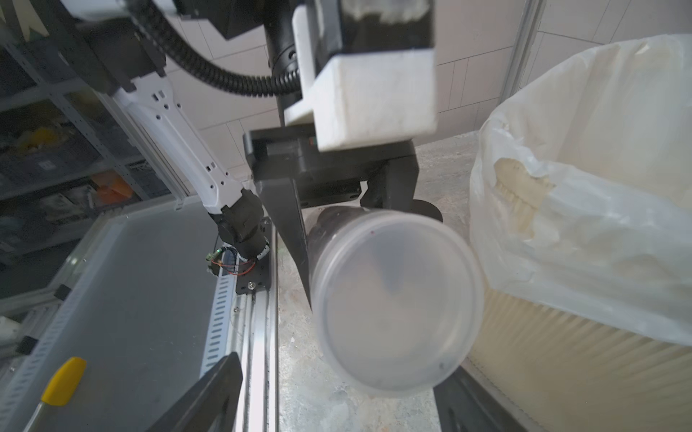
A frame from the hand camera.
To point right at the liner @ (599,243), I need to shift 0.125 metres to the right and 0.031 metres up.
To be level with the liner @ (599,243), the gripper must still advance 0.039 metres.
